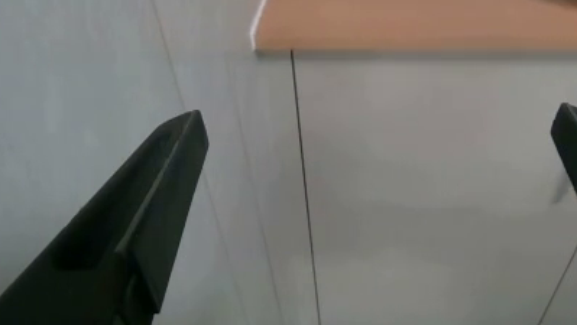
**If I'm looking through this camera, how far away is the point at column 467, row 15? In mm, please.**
440 mm.

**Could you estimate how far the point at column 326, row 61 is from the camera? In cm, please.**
46.1 cm.

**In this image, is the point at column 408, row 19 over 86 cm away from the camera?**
No.

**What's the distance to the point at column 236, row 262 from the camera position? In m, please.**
0.425 m.

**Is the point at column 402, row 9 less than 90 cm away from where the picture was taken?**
Yes.

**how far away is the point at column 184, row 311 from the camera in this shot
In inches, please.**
12.5 in.

